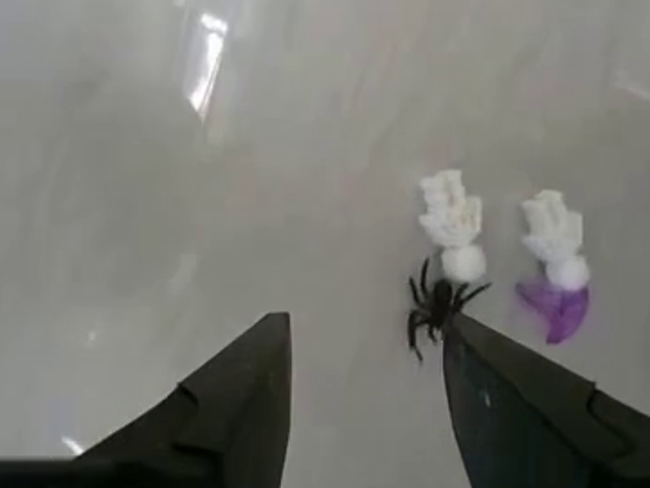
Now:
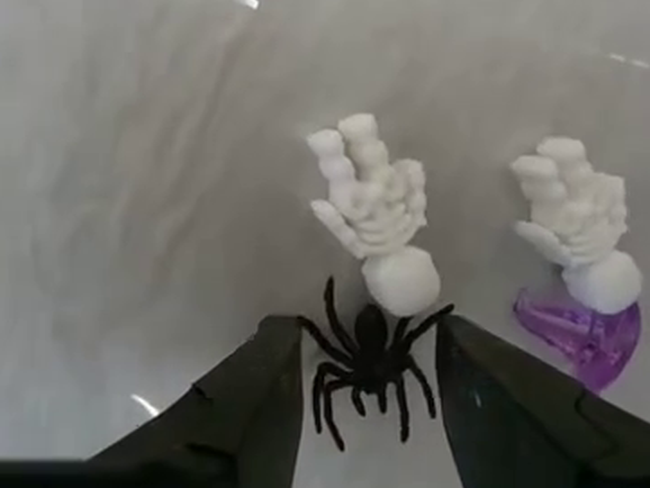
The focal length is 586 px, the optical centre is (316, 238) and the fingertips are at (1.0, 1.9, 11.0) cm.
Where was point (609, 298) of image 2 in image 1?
[571, 282]
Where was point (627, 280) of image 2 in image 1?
[581, 272]
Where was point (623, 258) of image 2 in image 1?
[580, 259]
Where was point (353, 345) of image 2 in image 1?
[431, 301]
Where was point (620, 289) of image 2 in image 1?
[577, 277]
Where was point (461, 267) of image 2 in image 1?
[493, 257]
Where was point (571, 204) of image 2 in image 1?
[554, 227]
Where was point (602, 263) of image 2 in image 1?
[568, 262]
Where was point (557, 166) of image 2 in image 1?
[547, 205]
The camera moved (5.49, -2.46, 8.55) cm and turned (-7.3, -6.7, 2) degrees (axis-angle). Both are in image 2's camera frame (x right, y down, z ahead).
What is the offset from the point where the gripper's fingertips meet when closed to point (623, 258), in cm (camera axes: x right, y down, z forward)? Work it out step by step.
In image 1: (580, 259)
Lens distortion: small
With the camera's turn undone = (580, 259) rotated by (7.3, 6.7, -2) degrees = (668, 172)
Disparity in y = 172 - 258 = -86 px
Pixels from centre = 172 - 238 = -66 px
Depth = (focal length * move down - pixels from centre * move ahead) / disparity = (586 * (-2.46) - (-66) * 8.55) / (-86) = (-1441.56 - (-564.3)) / (-86) = -877.26 / (-86) = 10.2 cm
Right of the camera = (x - centre x) * depth / focal length = (623 - 316) * 10.2 / 586 = 5.3 cm
Down from the camera = (y - centre y) * depth / focal length = (258 - 238) * 10.2 / 586 = 0.3 cm
Offset = (right, down, depth) - fingertips = (5.3, 0.3, 10.2) - (1.0, 1.9, 11.0) = (4.3, -1.6, -0.8) cm
Is that point where the fingertips would close? maybe
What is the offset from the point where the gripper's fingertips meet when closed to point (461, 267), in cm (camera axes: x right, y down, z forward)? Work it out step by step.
In image 1: (493, 257)
Lens distortion: small
With the camera's turn undone = (493, 257) rotated by (7.3, 6.7, -2) degrees = (571, 174)
Disparity in x = 571 - 461 = 110 px
Pixels from centre = 571 - 316 = 255 px
Depth = (focal length * move right - pixels from centre * move ahead) / disparity = (586 * 5.49 - 255 * 8.55) / 110 = (3217.14 - 2180.25) / 110 = 1036.89 / 110 = 9.4 cm
Right of the camera = (x - centre x) * depth / focal length = (461 - 316) * 9.4 / 586 = 2.3 cm
Down from the camera = (y - centre y) * depth / focal length = (267 - 238) * 9.4 / 586 = 0.5 cm
Offset = (right, down, depth) - fingertips = (2.3, 0.5, 9.4) - (1.0, 1.9, 11.0) = (1.3, -1.4, -1.6) cm
Is that point where the fingertips would close? no
